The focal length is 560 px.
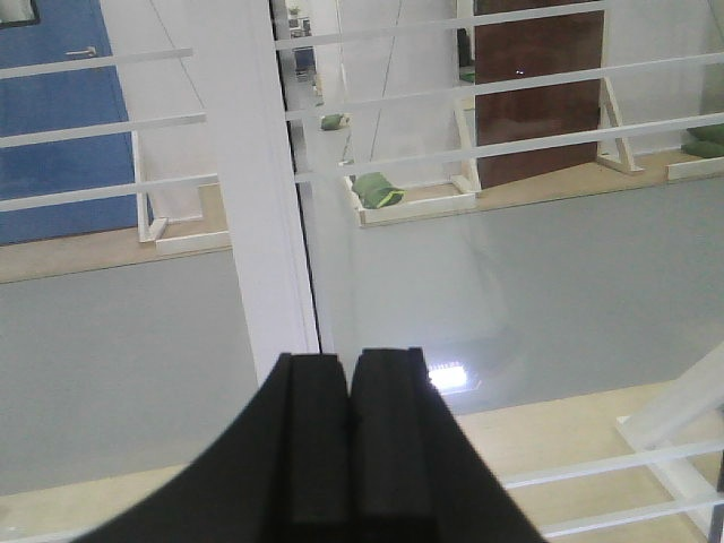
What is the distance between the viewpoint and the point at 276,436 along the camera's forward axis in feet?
0.288

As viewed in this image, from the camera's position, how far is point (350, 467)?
8.3cm

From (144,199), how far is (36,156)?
0.118m

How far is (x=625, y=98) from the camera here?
569mm

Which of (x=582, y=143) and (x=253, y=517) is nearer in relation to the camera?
(x=253, y=517)

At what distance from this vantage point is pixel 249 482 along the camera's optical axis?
0.254ft

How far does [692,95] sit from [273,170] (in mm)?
430

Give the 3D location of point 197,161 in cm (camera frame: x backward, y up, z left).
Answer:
(-53.7, 8.3, 14.9)

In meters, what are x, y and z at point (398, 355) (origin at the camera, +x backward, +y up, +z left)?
(-0.112, -0.022, -0.009)

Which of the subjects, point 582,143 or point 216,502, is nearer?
point 216,502

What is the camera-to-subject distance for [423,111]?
550mm

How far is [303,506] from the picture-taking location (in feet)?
0.254

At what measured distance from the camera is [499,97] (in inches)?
21.86

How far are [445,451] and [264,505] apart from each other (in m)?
0.029

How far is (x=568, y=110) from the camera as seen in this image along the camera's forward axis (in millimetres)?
566

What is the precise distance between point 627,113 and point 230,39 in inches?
15.59

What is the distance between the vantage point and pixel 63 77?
53.0 centimetres

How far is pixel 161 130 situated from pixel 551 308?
46.1cm

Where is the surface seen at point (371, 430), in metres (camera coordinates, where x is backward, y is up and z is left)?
(-0.089, -0.029, -0.003)
